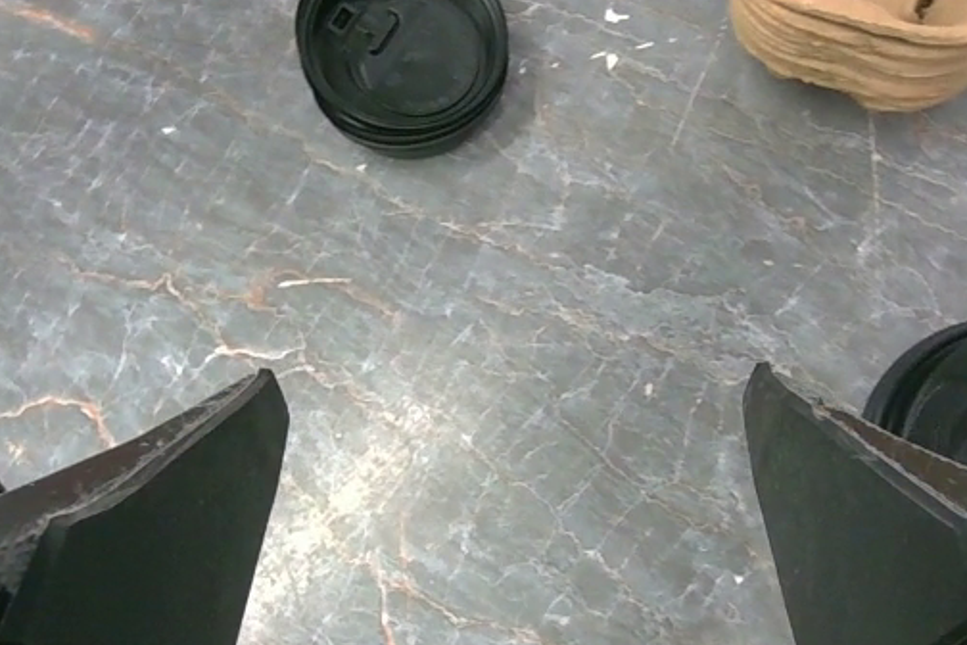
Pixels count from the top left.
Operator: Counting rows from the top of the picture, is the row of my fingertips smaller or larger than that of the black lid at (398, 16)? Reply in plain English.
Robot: The row number is larger for the fingertips.
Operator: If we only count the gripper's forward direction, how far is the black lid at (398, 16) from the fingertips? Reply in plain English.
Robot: 25.3 cm forward.
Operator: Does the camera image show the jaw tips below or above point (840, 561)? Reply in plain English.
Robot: The jaw tips appear above point (840, 561) in the camera image.
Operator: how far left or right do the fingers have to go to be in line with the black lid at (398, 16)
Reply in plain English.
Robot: Best guess: 5.4 cm left.
